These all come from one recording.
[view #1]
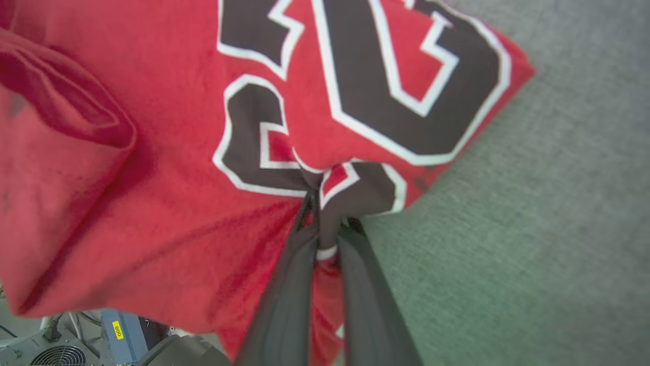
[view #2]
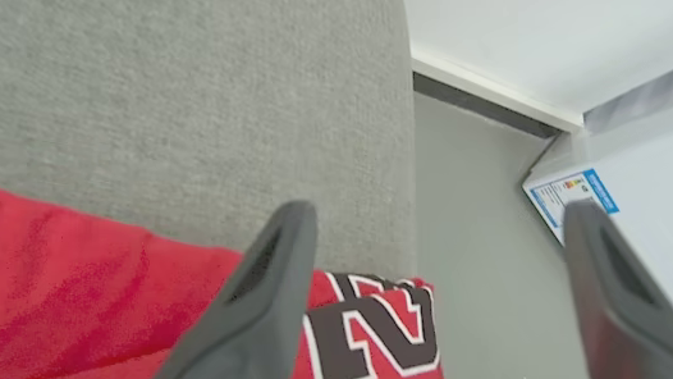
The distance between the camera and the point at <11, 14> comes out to 23.2 centimeters.
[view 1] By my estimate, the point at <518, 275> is 8.4 centimeters from the camera.
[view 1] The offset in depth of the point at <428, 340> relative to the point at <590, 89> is 2.5 centimeters.
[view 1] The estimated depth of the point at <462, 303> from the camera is 9.0 centimeters.
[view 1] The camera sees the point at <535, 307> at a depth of 8.4 centimeters.
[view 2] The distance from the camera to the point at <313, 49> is 31.1 centimeters.
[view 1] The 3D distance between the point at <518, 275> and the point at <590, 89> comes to 6.4 centimeters.
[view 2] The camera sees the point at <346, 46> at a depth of 33.0 centimeters.
